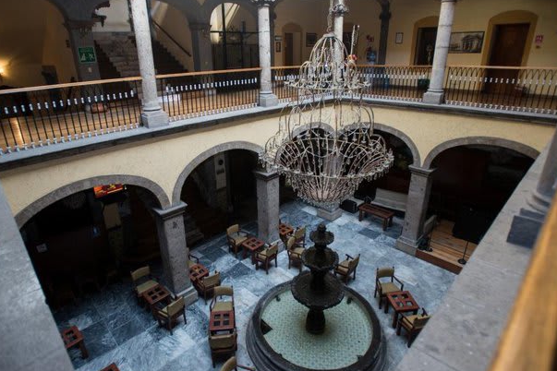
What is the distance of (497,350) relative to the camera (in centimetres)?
60

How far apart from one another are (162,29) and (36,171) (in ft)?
28.3

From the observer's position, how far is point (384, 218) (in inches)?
455

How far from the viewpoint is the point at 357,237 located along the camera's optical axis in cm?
1126

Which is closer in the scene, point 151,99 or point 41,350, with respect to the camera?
point 41,350

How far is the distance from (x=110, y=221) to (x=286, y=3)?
10.1m

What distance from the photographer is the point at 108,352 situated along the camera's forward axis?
23.8ft

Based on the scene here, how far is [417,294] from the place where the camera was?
8895 millimetres

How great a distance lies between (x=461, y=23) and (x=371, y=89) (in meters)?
3.42

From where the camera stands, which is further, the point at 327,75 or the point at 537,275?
the point at 327,75

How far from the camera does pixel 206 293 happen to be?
855cm

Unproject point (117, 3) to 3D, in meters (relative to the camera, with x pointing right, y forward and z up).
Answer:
(-5.82, 12.72, 6.60)

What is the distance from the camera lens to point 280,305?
8.23m

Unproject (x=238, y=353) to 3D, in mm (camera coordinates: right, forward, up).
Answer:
(-786, 7225, -3291)

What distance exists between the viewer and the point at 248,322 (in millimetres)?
7855

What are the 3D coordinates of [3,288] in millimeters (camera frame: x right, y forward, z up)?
(-1775, 2301, -663)

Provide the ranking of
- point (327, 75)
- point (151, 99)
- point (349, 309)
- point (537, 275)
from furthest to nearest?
point (349, 309) > point (151, 99) > point (327, 75) > point (537, 275)

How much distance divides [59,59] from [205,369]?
972cm

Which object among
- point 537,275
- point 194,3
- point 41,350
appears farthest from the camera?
point 194,3

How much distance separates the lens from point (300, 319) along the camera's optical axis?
7805 mm

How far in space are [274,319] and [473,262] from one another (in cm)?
556

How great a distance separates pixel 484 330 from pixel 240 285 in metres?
7.20

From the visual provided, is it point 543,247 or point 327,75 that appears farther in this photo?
point 327,75
